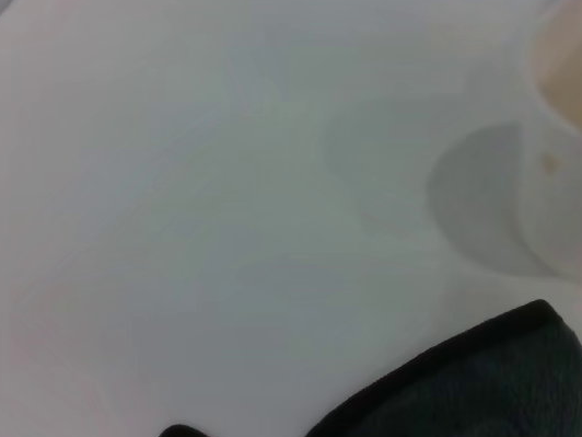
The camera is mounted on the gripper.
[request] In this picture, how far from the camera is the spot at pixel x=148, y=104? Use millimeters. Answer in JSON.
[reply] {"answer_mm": 313}
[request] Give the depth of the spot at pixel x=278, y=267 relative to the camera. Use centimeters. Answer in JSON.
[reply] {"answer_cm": 25.6}
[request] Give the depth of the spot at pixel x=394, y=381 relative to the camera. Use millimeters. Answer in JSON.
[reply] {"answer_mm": 223}
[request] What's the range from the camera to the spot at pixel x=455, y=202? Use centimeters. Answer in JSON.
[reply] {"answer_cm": 26.2}
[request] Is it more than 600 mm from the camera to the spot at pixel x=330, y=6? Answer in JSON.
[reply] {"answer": false}
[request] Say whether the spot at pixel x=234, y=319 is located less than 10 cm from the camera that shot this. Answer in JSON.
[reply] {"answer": false}
